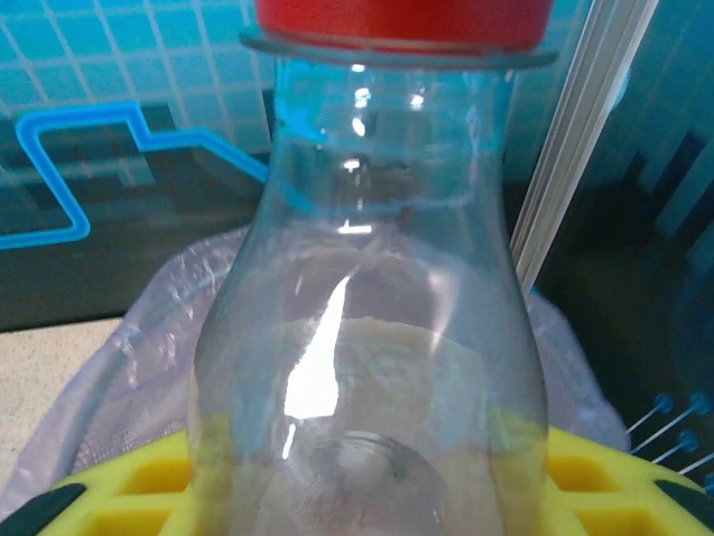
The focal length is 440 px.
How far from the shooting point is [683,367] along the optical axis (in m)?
0.382

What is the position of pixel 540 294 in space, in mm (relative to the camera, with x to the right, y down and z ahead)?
(265, 38, 628)

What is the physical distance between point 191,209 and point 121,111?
0.124 meters

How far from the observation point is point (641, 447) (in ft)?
1.469

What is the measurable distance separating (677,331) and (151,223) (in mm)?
546

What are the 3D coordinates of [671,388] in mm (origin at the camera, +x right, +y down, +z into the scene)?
(291, 111, 399)

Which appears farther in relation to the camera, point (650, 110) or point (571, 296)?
point (571, 296)

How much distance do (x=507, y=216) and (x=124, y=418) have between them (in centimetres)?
49.5

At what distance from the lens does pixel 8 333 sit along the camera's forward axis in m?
0.589

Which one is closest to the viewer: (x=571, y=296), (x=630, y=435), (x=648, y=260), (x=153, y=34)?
(x=153, y=34)

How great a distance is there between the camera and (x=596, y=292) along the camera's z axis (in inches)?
19.52

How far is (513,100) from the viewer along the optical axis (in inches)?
17.67

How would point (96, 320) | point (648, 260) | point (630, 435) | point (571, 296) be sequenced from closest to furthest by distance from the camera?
point (648, 260) < point (630, 435) < point (571, 296) < point (96, 320)

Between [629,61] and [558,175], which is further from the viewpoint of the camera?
[558,175]

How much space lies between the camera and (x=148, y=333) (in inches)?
9.27

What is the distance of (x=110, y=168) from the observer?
0.447 m

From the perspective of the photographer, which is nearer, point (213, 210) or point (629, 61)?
point (629, 61)

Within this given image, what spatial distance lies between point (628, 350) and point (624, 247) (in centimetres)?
11.0

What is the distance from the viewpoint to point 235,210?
0.509 m

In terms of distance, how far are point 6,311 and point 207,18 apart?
47.1 centimetres

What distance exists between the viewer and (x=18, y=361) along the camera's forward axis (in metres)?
0.560

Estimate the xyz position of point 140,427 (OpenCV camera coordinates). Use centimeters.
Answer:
(-12.0, 8.9, 24.1)

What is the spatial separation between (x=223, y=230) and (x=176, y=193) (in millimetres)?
70
